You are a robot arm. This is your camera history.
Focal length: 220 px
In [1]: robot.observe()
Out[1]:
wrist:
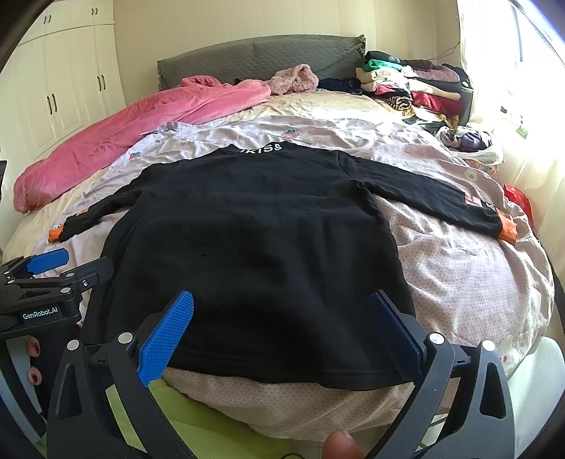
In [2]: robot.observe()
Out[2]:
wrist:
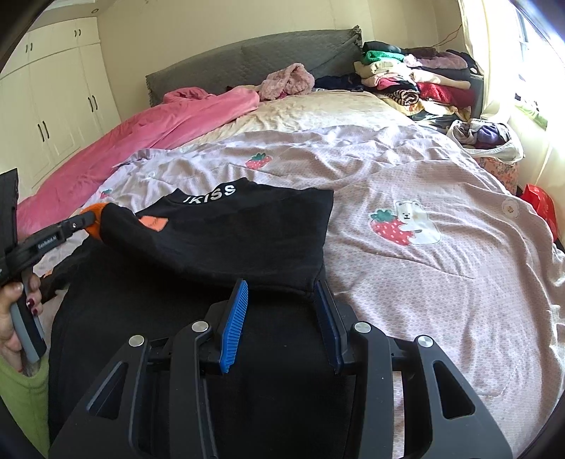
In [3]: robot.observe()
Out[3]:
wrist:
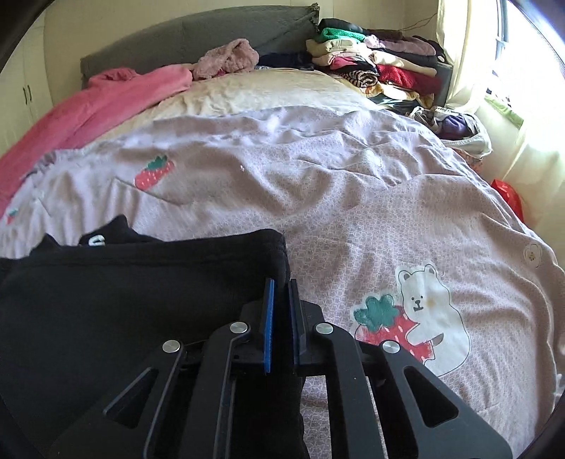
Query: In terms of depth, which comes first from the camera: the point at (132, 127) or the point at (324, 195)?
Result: In this photo, of the point at (132, 127) and the point at (324, 195), the one closer to the camera is the point at (324, 195).
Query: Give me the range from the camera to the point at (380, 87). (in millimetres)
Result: From the look of it, the point at (380, 87) is 1016 mm from the camera.
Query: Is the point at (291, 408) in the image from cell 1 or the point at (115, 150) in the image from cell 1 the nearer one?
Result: Between the point at (291, 408) in the image from cell 1 and the point at (115, 150) in the image from cell 1, the lens is nearest to the point at (291, 408) in the image from cell 1.
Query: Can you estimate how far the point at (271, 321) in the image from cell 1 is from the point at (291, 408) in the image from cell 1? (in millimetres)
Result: The Euclidean distance from the point at (291, 408) in the image from cell 1 to the point at (271, 321) in the image from cell 1 measures 92 mm.
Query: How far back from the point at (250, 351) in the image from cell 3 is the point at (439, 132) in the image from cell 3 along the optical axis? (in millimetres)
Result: The additional distance from the camera to the point at (439, 132) in the image from cell 3, beyond the point at (250, 351) in the image from cell 3, is 795 mm.
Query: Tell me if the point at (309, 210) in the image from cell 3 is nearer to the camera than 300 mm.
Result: Yes.
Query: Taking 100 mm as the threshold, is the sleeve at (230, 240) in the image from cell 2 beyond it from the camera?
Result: Yes.
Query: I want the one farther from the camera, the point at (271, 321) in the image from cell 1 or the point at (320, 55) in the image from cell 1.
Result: In terms of distance to the camera, between the point at (271, 321) in the image from cell 1 and the point at (320, 55) in the image from cell 1 the larger belongs to the point at (320, 55) in the image from cell 1.
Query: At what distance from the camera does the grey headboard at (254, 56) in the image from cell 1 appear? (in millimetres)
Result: The picture puts the grey headboard at (254, 56) in the image from cell 1 at a depth of 1585 mm.
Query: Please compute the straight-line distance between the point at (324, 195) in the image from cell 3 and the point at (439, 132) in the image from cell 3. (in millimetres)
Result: The direct distance between the point at (324, 195) in the image from cell 3 and the point at (439, 132) in the image from cell 3 works out to 1191 mm.
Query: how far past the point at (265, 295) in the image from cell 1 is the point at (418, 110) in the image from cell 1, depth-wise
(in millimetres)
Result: Along the optical axis, the point at (418, 110) in the image from cell 1 is offset behind the point at (265, 295) in the image from cell 1 by 1034 mm.
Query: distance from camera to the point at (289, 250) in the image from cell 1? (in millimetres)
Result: The point at (289, 250) in the image from cell 1 lies at roughly 236 mm from the camera.
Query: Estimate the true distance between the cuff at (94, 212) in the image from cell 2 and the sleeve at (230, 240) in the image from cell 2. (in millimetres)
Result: The distance from the cuff at (94, 212) in the image from cell 2 to the sleeve at (230, 240) in the image from cell 2 is 198 mm.
